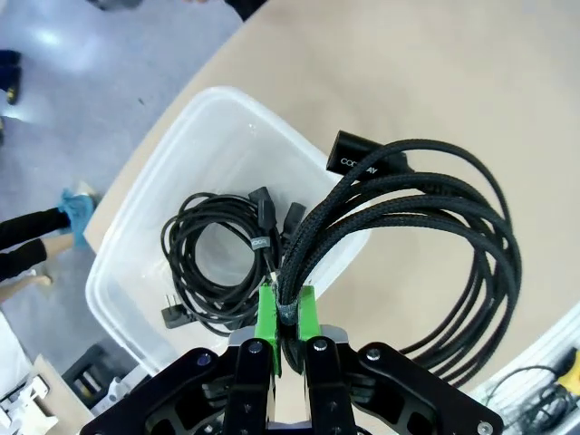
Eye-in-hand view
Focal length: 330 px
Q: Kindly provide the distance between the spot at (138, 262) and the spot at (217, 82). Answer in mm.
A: 269
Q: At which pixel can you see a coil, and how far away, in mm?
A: (213, 263), 428 mm
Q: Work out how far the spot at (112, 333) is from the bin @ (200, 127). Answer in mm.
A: 278
